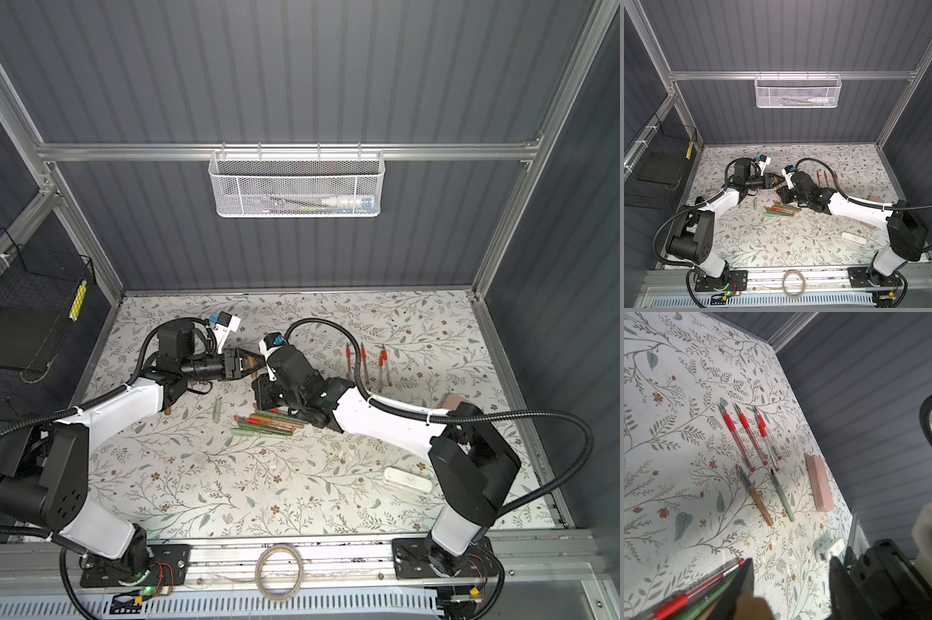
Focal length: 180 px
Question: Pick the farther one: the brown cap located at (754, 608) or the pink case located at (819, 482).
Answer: The pink case.

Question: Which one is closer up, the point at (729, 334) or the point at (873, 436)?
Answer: The point at (729, 334).

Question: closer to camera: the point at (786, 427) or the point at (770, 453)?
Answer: The point at (770, 453).

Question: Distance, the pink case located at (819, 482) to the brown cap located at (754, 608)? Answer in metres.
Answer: 0.469 meters.

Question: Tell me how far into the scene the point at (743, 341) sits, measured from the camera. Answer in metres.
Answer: 0.506 meters.

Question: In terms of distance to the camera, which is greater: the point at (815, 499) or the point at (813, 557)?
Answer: The point at (815, 499).

